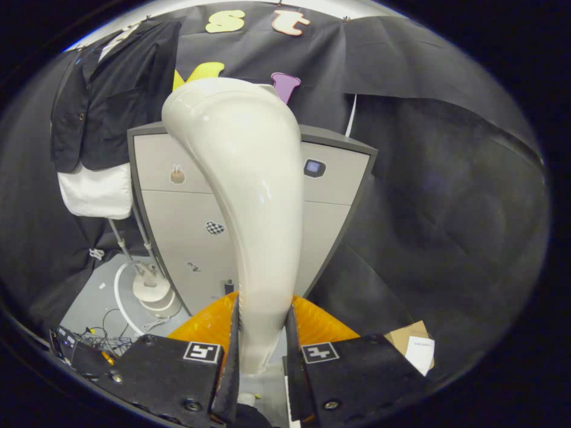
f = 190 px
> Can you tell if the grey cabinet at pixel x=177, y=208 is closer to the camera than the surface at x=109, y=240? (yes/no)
yes
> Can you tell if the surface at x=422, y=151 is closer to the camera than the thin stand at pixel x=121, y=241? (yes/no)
yes
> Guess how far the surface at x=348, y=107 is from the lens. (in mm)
805 millimeters
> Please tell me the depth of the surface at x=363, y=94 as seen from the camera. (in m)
0.623 meters
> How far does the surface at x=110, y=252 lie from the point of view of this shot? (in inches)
41.1 inches
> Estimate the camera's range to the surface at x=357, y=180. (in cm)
41.1 centimeters
